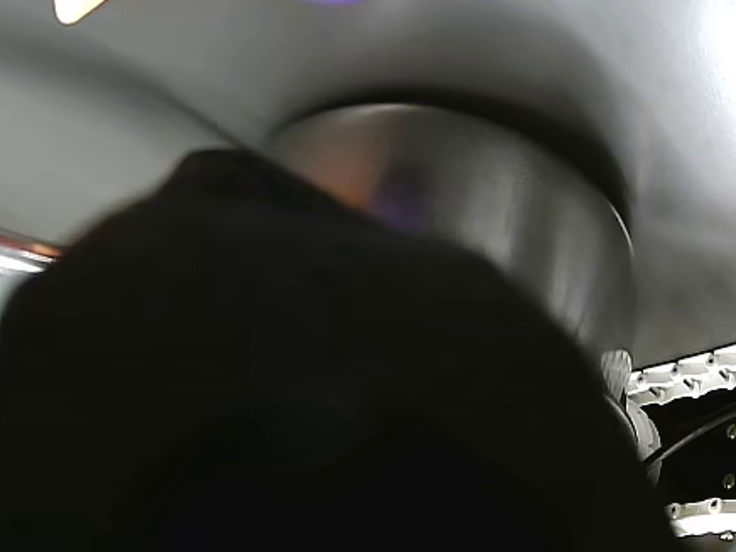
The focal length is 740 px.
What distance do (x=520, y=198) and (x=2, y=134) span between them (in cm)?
30.4

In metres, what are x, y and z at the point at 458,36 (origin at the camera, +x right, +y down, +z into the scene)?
(0.033, -0.086, 0.249)

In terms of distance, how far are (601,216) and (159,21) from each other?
19.4 centimetres

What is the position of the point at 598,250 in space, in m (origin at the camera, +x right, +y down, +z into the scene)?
(0.086, -0.010, 0.261)

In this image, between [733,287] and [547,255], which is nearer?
[547,255]

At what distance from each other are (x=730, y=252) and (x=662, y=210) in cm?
4.5

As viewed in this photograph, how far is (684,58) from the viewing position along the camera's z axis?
22.5cm

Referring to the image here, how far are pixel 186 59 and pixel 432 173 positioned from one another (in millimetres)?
123

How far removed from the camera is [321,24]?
26.0cm

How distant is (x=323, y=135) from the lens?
0.892 ft

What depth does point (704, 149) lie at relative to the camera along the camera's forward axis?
0.849 feet

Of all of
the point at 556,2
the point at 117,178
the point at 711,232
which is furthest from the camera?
the point at 117,178

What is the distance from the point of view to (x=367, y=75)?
27.7cm

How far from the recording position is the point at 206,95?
0.310m

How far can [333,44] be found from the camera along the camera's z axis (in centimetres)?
26.8

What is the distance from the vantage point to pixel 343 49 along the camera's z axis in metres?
0.269

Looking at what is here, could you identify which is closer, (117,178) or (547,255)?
(547,255)
